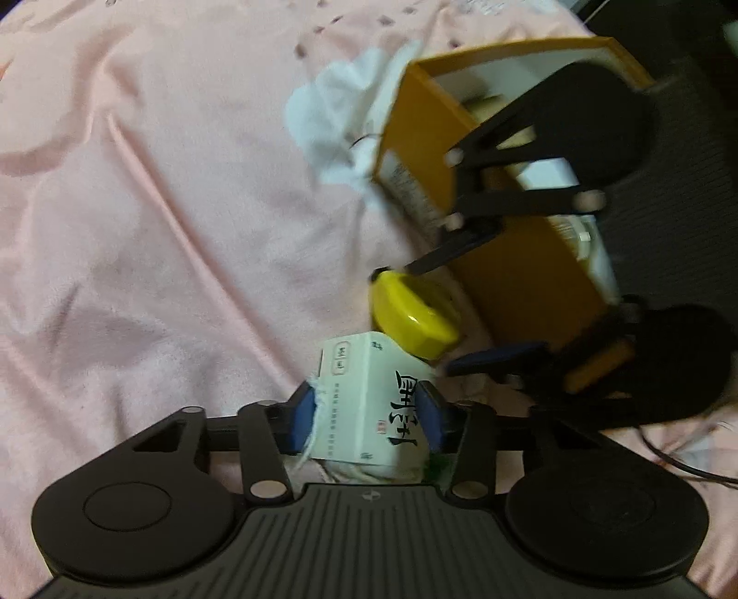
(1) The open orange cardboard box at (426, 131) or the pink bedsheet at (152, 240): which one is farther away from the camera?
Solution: The open orange cardboard box.
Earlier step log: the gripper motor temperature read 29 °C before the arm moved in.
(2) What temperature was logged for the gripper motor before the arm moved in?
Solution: 29 °C
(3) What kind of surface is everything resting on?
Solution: A wrinkled pink fabric
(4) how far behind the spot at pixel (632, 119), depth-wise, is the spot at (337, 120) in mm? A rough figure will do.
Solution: 136 millimetres.
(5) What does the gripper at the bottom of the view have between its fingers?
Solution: It has a small whitish block-like item with dark markings between its fingers.
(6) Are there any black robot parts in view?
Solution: Yes, there are
